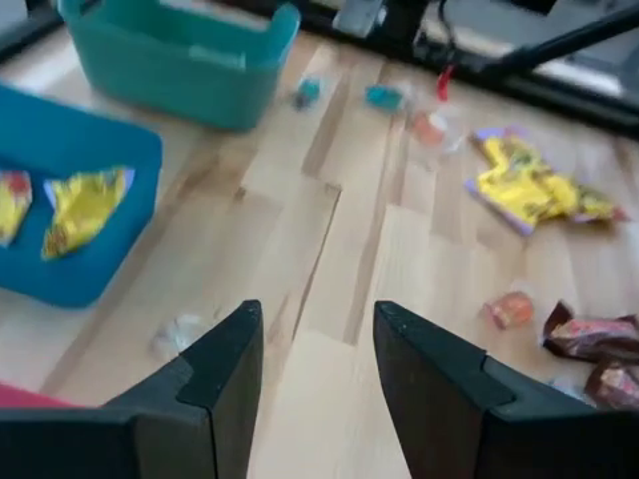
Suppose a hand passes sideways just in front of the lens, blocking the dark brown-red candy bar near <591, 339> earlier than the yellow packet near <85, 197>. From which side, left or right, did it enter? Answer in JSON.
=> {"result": "right"}
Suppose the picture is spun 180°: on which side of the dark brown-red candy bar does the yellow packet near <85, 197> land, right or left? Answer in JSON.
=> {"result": "right"}
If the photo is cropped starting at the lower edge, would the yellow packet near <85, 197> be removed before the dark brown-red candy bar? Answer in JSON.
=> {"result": "no"}
